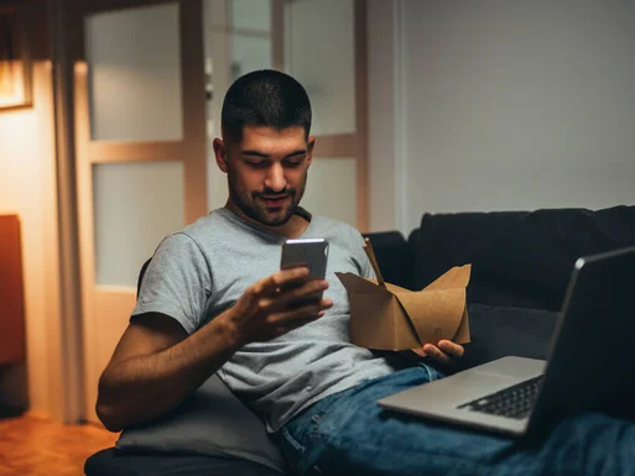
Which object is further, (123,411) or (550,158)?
(550,158)

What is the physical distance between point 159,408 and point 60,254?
219 cm

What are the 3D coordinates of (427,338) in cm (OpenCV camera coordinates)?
(21, 19, 147)

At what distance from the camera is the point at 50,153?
128 inches

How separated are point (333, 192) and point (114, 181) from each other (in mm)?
1027

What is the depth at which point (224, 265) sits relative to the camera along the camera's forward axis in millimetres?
1472

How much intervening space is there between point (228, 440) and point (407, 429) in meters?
0.33

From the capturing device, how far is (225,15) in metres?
4.96

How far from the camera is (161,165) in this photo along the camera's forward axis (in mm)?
3158

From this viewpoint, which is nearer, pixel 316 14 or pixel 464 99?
pixel 464 99

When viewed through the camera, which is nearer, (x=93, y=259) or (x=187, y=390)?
(x=187, y=390)

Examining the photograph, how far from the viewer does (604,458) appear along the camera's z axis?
0.97 m

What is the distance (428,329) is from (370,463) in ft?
1.27

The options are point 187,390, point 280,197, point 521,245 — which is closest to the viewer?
point 187,390

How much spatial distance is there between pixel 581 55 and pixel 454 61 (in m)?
0.41

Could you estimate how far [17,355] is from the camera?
3.47 meters

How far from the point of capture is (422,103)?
8.14 feet

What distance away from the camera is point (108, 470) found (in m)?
1.27

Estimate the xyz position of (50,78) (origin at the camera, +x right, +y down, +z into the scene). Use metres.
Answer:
(-1.10, -0.66, 3.25)

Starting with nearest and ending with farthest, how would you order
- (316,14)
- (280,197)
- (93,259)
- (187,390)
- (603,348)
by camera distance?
(603,348) → (187,390) → (280,197) → (316,14) → (93,259)

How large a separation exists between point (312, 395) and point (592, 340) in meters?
0.52

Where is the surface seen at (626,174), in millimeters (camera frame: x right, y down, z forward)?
(815, -166, 2050)

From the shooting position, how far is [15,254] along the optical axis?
340 centimetres
